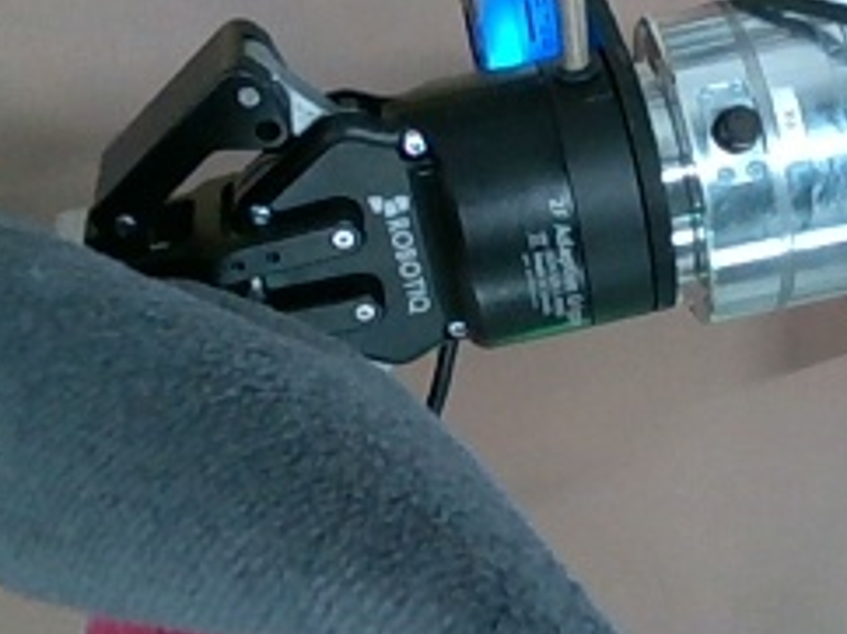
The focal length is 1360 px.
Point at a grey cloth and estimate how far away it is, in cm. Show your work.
Pixel: (134, 450)
Endpoints: (78, 607), (196, 292)
Size in pixels = √((196 - 78)² + (607 - 292)²) = 336 px
Physical size ≈ 4.1 cm
Depth = focal length · physical size / size in pixels = 1360 · 4.1 / 336 = 16.6 cm
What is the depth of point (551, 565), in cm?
14.7
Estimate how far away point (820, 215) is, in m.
0.348
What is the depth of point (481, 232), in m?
0.336
